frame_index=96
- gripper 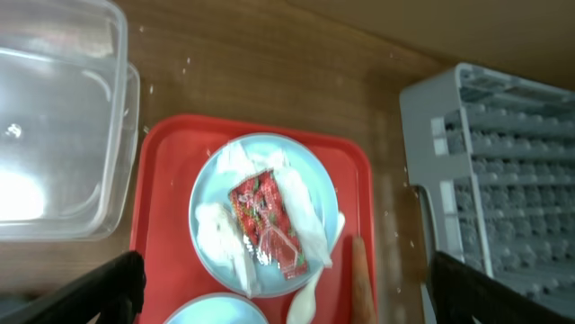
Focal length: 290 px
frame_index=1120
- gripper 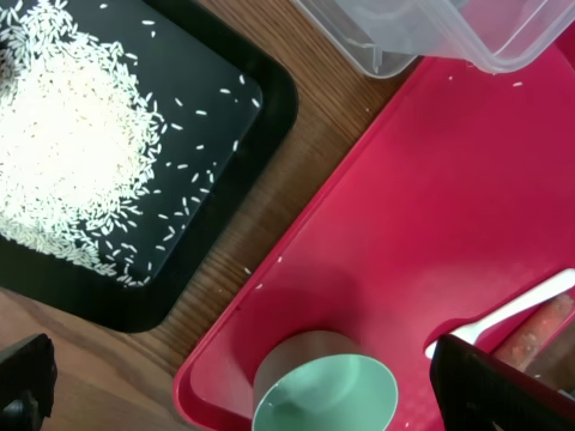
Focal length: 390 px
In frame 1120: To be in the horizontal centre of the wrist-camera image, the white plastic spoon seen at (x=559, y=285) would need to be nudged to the left.
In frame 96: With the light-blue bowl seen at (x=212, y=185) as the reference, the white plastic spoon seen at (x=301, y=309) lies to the right in the picture.
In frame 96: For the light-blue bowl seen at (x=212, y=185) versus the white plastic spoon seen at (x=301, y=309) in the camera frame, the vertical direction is up.
